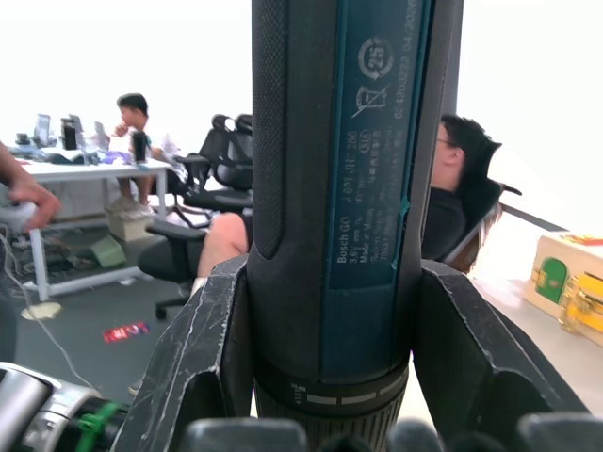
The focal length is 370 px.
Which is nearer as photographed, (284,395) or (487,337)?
(487,337)

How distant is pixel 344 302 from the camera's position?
69mm

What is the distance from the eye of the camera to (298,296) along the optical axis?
0.229 ft

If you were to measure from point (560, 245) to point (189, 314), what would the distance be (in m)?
0.72

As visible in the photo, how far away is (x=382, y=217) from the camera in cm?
6.5

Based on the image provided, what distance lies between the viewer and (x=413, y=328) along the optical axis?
82 mm

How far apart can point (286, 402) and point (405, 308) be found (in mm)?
33

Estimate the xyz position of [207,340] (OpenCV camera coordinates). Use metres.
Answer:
(-0.015, 0.019, 0.060)

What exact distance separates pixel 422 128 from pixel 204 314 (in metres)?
0.05

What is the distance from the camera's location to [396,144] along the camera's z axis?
0.201ft

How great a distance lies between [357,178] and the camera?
0.06m

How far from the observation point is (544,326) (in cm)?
60.1

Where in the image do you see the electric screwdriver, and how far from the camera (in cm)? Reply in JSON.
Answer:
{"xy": [339, 188], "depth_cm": 6.2}

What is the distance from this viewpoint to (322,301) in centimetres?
6.9

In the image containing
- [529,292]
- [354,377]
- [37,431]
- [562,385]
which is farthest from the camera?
[529,292]

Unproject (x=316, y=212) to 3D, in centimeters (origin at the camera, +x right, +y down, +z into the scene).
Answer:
(0.2, -0.2, 6.4)
